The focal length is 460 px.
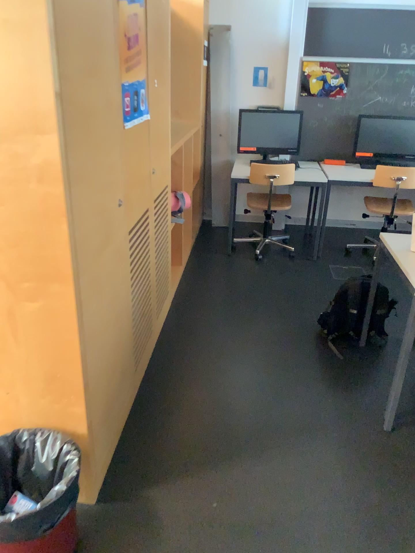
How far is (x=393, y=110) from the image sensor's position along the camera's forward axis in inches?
167

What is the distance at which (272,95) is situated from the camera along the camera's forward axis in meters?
4.43

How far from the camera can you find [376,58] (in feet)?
13.7

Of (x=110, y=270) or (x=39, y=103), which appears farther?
(x=110, y=270)

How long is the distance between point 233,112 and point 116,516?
3.87 m

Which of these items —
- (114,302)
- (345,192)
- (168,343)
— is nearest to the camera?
(114,302)

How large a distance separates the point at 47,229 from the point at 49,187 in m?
0.12

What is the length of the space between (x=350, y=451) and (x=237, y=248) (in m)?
2.49

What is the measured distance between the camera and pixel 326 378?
2508 millimetres

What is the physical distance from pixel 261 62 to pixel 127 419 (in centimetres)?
364

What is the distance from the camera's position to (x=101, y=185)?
159 centimetres

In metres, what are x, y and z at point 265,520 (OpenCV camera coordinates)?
(0.22, 0.93, 1.70)

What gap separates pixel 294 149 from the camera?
14.2 feet

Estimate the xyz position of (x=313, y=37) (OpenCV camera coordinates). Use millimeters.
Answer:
(977, -2139, 4207)

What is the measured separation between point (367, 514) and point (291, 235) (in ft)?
10.3

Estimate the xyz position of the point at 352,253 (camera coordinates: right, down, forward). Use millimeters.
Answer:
(1343, -163, 4242)

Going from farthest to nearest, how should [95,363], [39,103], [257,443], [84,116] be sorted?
1. [257,443]
2. [95,363]
3. [84,116]
4. [39,103]

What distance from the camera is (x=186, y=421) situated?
217cm

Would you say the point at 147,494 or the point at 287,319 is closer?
the point at 147,494

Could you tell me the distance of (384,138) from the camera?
13.9 ft

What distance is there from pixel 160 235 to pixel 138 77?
92 centimetres

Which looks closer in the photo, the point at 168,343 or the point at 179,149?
the point at 168,343

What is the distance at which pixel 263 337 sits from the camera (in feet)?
9.45
